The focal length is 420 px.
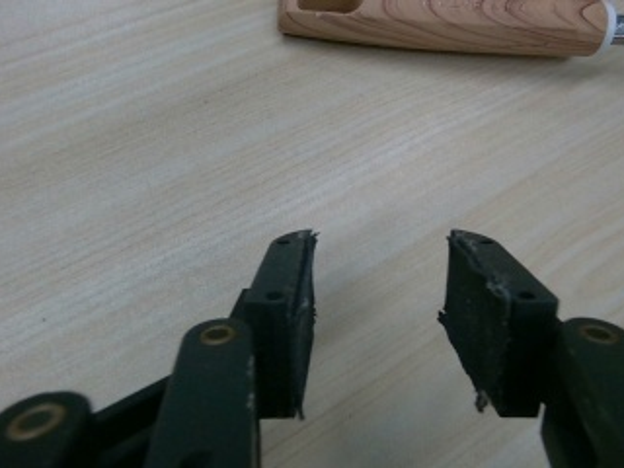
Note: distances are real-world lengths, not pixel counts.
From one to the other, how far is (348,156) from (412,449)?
3.87 inches

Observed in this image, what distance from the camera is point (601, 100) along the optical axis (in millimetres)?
177

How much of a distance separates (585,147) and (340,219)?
112 millimetres

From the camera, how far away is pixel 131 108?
0.150m

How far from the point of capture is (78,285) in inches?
5.08

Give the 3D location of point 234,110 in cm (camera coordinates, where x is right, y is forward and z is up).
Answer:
(-2.7, 15.4, 4.5)

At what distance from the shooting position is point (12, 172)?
0.138m

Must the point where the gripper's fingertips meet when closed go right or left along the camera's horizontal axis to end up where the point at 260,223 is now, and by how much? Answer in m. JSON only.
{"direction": "left", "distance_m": 0.036}

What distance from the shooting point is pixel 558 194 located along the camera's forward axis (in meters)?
0.157

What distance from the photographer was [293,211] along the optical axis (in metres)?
0.144

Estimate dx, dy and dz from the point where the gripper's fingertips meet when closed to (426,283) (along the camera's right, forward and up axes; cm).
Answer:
(1.9, 2.9, -1.0)

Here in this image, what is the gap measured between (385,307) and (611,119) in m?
0.136

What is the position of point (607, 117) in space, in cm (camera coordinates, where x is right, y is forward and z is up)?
(13.0, 17.5, 5.1)

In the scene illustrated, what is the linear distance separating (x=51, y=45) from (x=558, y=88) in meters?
0.200

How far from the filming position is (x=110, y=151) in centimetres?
14.4

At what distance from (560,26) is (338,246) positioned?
130 mm

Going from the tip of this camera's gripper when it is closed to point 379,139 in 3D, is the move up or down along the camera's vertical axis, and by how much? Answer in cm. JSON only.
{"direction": "up", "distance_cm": 4.2}

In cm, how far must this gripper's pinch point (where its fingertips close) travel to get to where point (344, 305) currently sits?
3.0

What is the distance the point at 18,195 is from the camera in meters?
0.136

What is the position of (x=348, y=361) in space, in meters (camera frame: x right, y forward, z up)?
(0.011, 0.129, -0.039)

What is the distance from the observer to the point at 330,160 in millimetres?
152

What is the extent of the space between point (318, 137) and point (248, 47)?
0.046 meters
